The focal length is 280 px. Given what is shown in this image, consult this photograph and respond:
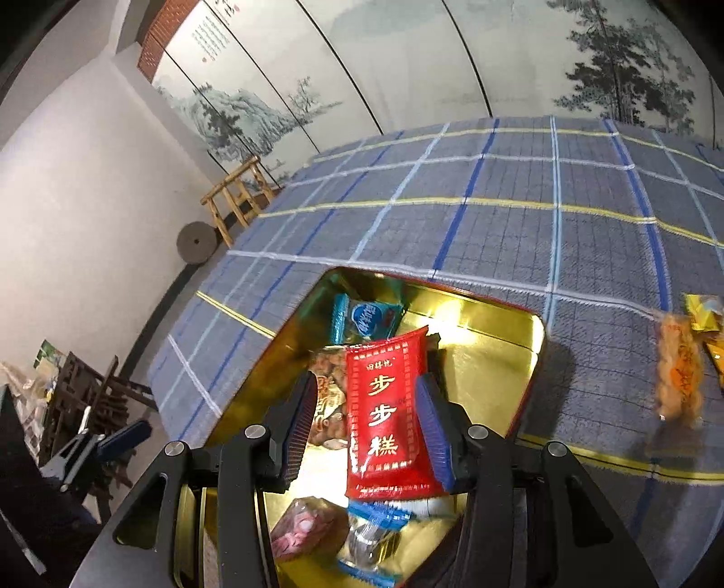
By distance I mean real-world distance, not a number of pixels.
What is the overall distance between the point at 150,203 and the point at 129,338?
1479 millimetres

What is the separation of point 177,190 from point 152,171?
1.315 feet

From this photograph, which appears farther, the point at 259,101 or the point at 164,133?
the point at 164,133

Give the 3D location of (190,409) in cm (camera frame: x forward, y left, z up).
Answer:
(29.5, 22.5, -13.4)

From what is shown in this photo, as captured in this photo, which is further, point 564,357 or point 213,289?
point 213,289

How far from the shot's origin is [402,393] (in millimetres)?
158

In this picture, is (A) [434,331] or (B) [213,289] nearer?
(A) [434,331]

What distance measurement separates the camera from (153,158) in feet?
6.64

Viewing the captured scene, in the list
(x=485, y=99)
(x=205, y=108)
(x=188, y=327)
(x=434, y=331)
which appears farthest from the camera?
(x=205, y=108)

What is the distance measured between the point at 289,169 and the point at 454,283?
1.74 metres

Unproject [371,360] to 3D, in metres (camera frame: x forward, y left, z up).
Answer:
(0.183, -0.005, -0.036)

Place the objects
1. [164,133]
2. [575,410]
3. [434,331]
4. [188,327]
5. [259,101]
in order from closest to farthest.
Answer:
[575,410]
[434,331]
[188,327]
[259,101]
[164,133]

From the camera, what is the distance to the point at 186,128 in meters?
2.15

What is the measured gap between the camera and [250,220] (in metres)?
1.34

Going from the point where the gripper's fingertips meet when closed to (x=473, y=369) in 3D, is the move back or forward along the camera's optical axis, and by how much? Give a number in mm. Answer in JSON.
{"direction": "forward", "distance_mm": 45}

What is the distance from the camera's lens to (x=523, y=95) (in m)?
0.62

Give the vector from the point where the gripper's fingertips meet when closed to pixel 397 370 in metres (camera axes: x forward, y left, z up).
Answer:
(0.040, -0.020, -0.003)

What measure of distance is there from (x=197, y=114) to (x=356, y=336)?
7.010 feet

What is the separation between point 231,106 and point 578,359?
193.9cm

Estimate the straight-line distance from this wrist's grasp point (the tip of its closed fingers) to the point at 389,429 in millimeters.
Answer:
42

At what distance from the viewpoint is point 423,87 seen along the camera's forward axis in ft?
2.60

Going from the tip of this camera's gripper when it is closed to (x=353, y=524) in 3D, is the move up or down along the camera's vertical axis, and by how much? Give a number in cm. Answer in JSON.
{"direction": "down", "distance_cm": 9.4}

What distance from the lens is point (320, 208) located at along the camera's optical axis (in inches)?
17.35

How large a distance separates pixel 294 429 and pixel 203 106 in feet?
6.98

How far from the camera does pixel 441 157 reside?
370 mm

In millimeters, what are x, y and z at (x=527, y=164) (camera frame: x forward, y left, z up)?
(274, -208, 179)

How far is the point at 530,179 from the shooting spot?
25.6 cm
